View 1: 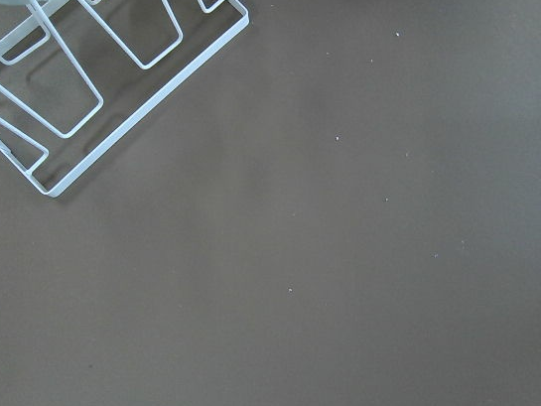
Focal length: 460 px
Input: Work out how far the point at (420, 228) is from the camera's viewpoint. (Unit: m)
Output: 0.377 metres
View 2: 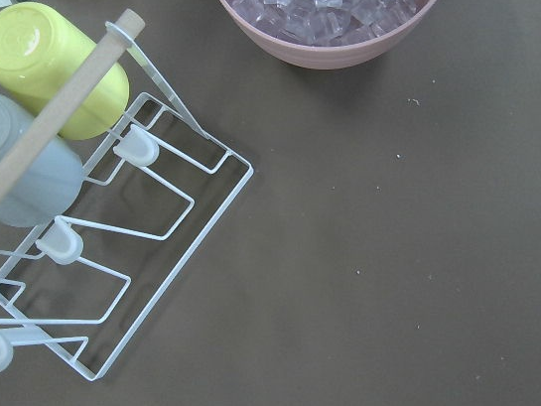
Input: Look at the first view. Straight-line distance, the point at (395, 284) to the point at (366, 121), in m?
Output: 0.138 metres
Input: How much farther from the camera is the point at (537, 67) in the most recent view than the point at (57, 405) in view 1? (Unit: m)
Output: 0.058 metres
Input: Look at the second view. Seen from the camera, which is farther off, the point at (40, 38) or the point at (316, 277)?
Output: the point at (316, 277)
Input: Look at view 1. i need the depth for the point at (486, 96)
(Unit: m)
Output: 0.394 metres
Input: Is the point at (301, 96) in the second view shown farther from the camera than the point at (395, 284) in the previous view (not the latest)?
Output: yes
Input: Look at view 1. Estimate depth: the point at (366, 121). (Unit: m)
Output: 0.392 metres
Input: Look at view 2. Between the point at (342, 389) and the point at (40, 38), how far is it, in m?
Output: 0.339 metres
